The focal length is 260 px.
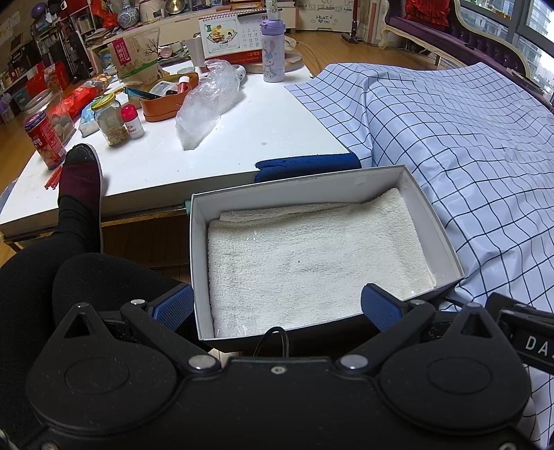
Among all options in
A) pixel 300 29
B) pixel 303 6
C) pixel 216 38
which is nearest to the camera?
pixel 216 38

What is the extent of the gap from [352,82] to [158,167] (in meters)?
0.47

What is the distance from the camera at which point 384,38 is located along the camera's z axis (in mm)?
1743

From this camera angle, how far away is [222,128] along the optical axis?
519mm

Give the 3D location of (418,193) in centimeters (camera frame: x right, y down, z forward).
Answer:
(20.7, -4.9, 34.6)

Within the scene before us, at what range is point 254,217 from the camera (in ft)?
1.27

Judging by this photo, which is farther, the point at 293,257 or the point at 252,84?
the point at 252,84

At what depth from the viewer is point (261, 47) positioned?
583mm

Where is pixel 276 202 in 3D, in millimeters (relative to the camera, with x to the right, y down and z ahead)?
(-5, -35, 384)

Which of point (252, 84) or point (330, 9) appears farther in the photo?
point (330, 9)

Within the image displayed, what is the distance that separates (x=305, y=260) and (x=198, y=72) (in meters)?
0.63

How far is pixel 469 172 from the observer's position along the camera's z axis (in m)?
0.31

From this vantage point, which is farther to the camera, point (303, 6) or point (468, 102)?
point (303, 6)

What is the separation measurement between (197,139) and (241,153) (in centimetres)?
10.3

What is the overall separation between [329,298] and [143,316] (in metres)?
0.29

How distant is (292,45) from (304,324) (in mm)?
951

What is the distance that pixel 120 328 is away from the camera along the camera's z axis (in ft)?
0.26

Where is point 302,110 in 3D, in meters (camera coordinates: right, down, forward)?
(0.053, -0.268, 0.556)

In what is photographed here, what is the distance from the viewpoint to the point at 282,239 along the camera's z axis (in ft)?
1.28

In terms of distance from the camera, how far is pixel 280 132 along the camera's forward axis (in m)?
0.50

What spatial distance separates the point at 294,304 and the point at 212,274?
0.393 ft

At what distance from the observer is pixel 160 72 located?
1.955 ft

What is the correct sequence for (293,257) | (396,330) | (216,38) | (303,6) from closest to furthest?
1. (396,330)
2. (293,257)
3. (216,38)
4. (303,6)
